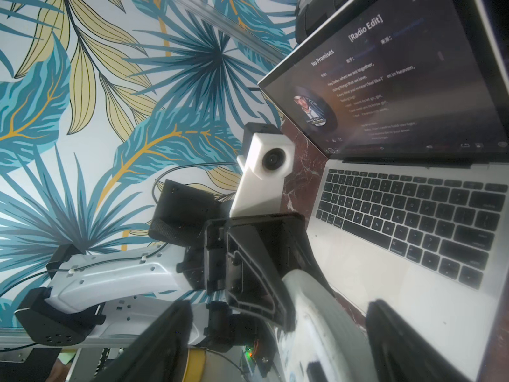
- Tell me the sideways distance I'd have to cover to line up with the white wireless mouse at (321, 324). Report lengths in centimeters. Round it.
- right: 2 centimeters
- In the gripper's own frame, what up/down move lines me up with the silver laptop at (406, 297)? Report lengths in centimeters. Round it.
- down: 14 centimeters
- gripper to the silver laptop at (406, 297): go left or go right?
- right
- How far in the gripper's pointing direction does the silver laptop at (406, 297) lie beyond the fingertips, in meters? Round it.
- 0.12 meters
